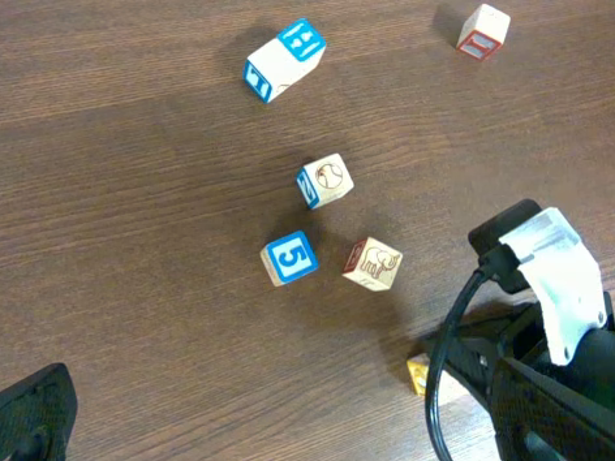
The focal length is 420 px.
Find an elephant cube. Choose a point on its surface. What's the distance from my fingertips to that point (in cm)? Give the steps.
Where the fingertips would meet: pixel (281, 384), depth ≈ 9.5 cm
Elephant cube: pixel (375, 259), depth ≈ 31.5 cm
Forward = object depth − fingertip depth = 31.5 − 9.5 = 22.0 cm
Right of the fingertips ≈ 6.8 cm
Down from the fingertips ≈ -1.5 cm
Distance = √(forward² + right² + down²) = √(22.0² + 6.8² + (-1.5)²) = 23.1 cm
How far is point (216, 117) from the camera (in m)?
0.345
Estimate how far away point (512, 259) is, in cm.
21.8
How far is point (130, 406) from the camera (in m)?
0.292
